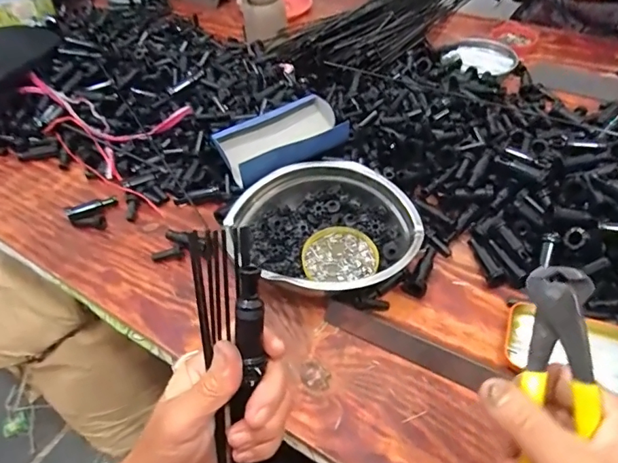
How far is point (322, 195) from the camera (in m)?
0.515
